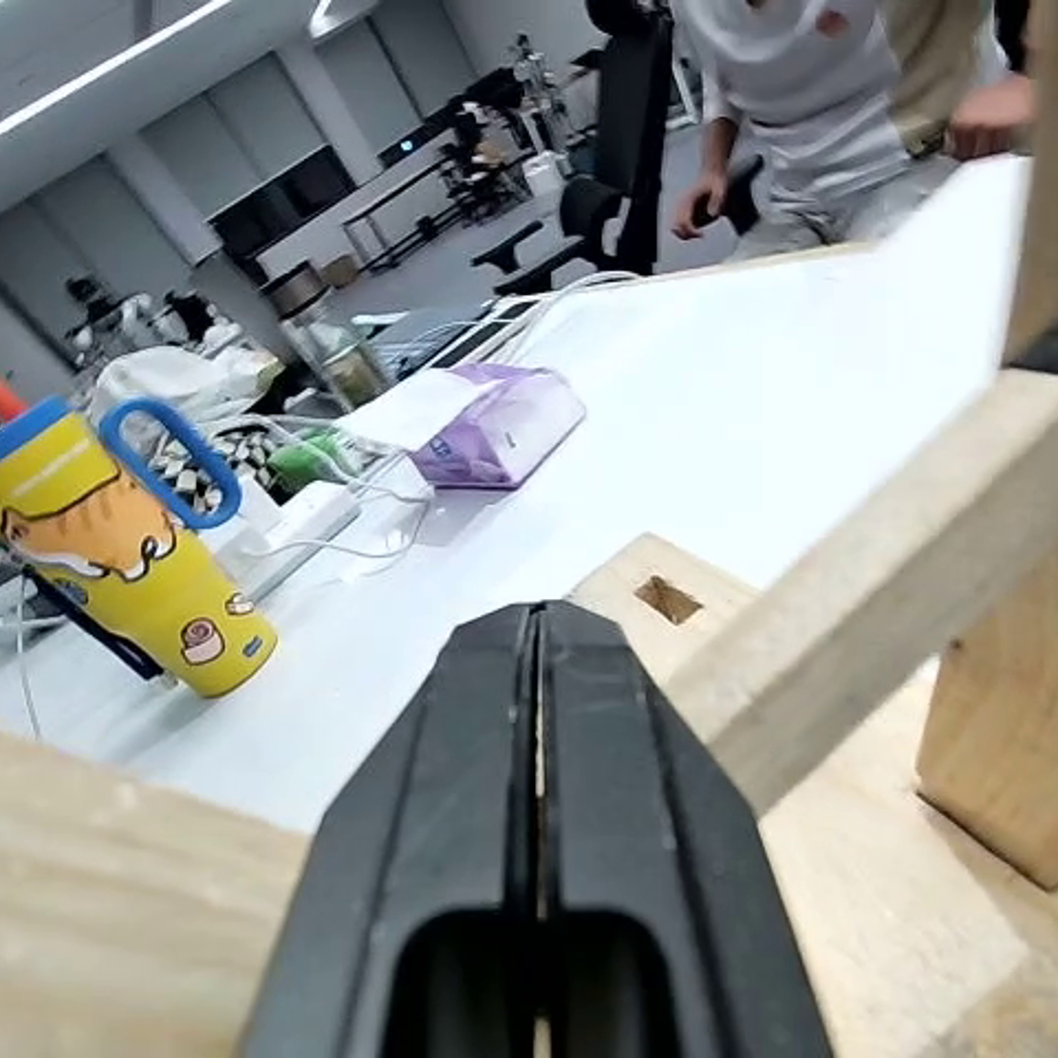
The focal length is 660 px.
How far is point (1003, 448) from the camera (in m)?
0.08
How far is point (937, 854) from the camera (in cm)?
15.5
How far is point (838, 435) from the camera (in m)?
0.35
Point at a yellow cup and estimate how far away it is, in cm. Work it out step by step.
Pixel: (111, 538)
Edges: (73, 600), (204, 446)
Apparent size = √((204 − 73)² + (600 − 446)²) = 202 px
Real size ≈ 13.0 cm
Distance from the camera = focal length × real size ÷ apparent size = 660 × 13.0 ÷ 202 = 42.5 cm
